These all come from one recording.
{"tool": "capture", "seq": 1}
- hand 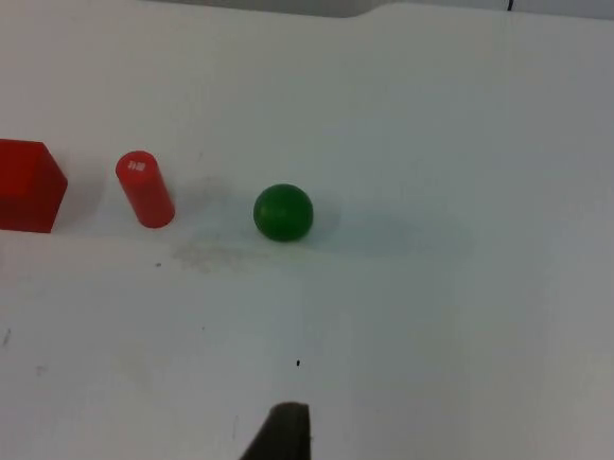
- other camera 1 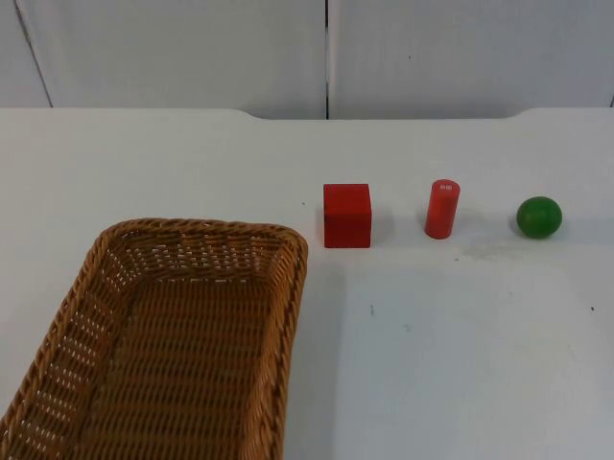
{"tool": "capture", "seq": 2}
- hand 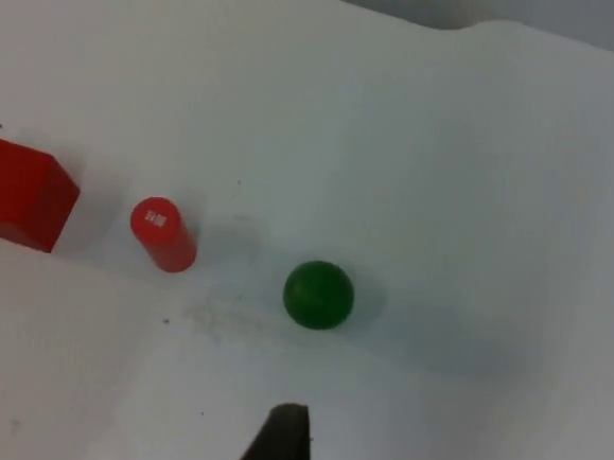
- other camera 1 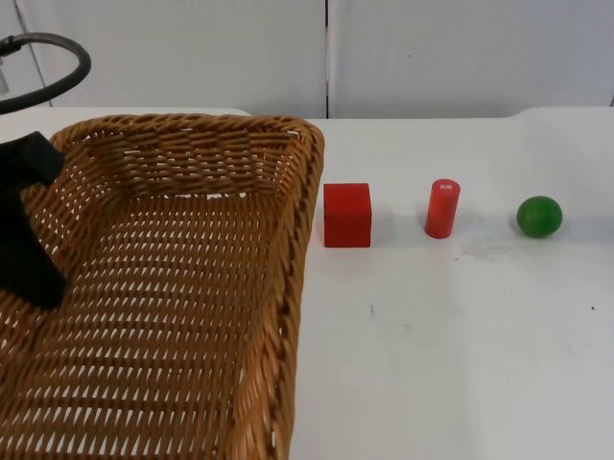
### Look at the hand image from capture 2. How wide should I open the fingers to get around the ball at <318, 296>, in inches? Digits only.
1.7

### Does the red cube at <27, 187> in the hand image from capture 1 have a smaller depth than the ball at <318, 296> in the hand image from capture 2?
No.

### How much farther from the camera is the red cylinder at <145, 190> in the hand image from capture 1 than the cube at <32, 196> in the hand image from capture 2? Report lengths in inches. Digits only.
2.6

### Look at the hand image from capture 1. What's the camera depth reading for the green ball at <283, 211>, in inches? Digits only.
18.2

